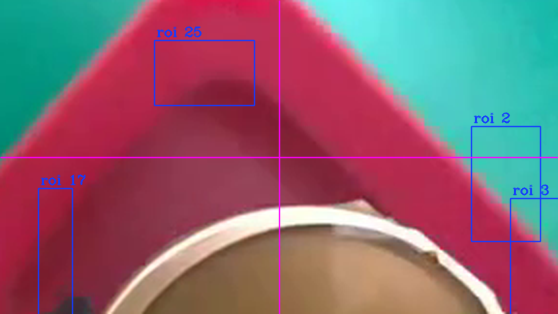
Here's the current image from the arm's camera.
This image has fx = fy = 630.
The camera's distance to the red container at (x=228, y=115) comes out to nineteen centimetres.
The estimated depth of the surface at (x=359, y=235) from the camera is eight centimetres.
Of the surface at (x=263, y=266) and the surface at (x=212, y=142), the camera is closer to the surface at (x=263, y=266).
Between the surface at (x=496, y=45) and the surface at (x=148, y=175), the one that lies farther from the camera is the surface at (x=496, y=45).
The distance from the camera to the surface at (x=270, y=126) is nineteen centimetres.
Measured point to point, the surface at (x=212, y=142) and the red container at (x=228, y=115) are one centimetre apart.
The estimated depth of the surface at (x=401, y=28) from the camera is twenty-one centimetres.
